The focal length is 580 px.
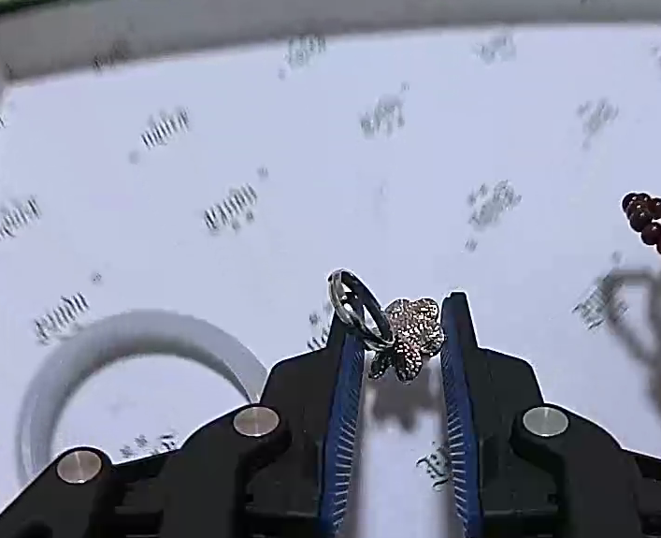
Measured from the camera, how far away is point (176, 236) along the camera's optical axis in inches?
6.41

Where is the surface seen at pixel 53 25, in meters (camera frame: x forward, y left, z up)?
(0.186, 0.107, 0.085)

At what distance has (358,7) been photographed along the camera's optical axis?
198mm

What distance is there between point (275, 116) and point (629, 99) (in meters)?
0.130

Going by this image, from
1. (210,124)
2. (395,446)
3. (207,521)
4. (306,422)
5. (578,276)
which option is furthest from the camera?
(210,124)

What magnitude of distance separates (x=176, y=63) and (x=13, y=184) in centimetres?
7.5

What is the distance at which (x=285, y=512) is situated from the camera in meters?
0.072

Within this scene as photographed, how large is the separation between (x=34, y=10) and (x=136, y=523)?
0.186 meters

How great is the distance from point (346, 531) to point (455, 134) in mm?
124

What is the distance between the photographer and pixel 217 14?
19.3 centimetres

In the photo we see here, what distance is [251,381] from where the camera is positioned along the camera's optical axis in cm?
13.9

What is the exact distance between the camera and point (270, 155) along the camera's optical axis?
177mm

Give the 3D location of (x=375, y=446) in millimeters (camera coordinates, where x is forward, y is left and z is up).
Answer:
(133, -10, -42)

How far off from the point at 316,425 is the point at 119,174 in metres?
0.122

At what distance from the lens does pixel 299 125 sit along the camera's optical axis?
183mm

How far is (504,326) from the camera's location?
0.146m

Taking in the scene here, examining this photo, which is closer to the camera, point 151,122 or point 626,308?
point 626,308

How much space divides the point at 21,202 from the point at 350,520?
0.138 m

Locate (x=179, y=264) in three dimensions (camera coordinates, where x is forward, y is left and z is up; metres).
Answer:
(0.158, 0.042, 0.000)

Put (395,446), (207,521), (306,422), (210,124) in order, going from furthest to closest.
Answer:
(210,124)
(395,446)
(306,422)
(207,521)

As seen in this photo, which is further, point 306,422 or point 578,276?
point 578,276

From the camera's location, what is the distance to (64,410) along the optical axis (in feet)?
0.448

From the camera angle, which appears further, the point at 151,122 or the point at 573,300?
the point at 151,122
